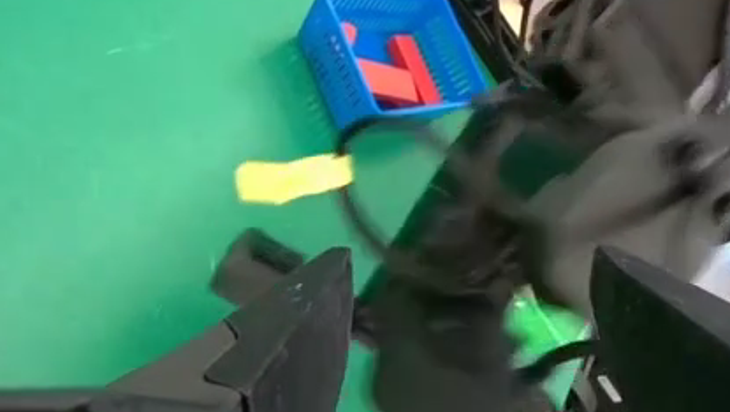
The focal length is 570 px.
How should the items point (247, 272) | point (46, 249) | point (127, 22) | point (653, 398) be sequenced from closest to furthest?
point (653, 398) < point (247, 272) < point (46, 249) < point (127, 22)

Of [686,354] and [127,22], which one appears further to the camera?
[127,22]

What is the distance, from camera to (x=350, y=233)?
1.364 feet

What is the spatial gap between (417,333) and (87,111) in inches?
8.88

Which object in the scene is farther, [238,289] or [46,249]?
[46,249]

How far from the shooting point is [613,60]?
0.732 feet

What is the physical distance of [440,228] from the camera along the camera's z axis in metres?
0.238

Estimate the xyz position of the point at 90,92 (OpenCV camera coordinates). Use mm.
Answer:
(-153, -64, 332)

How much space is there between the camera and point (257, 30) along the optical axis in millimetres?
426

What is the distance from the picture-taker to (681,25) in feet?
0.761

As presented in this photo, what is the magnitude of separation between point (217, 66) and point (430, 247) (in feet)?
0.749

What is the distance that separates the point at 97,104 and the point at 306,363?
0.301 meters

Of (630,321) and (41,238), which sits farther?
(41,238)

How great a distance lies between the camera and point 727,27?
0.771 ft

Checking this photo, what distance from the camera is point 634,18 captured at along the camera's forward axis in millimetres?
225

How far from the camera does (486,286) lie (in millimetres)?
228

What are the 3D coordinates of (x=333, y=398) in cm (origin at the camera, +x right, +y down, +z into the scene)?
(-0.5, 3.1, 9.4)

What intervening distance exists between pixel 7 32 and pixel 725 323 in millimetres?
358

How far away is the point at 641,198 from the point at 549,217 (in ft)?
0.096

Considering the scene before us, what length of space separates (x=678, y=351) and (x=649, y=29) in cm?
19.8

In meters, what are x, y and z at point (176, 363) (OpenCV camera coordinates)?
(-0.021, 0.018, 0.067)

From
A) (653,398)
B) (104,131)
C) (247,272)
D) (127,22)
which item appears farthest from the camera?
(127,22)

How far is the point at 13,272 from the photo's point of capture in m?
0.280
